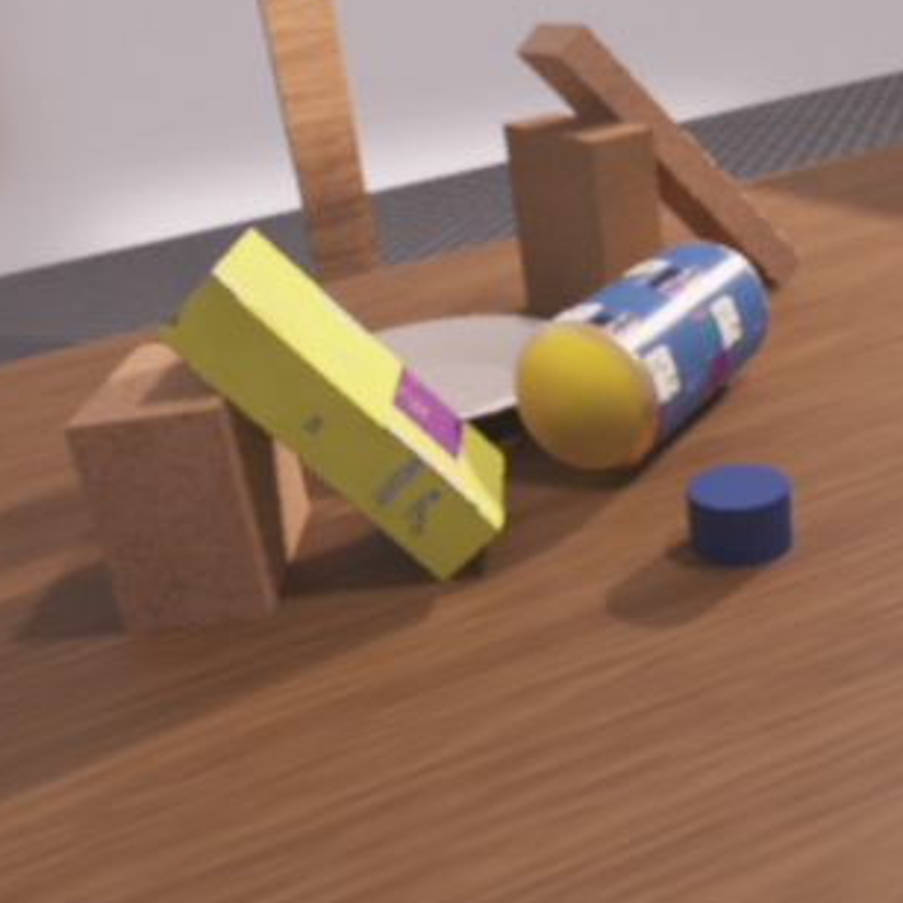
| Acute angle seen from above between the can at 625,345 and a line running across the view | 54 degrees |
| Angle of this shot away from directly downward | 67 degrees |
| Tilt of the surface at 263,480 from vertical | 0 degrees |
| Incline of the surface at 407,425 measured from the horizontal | 52 degrees |
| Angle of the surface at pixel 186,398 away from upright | 89 degrees |
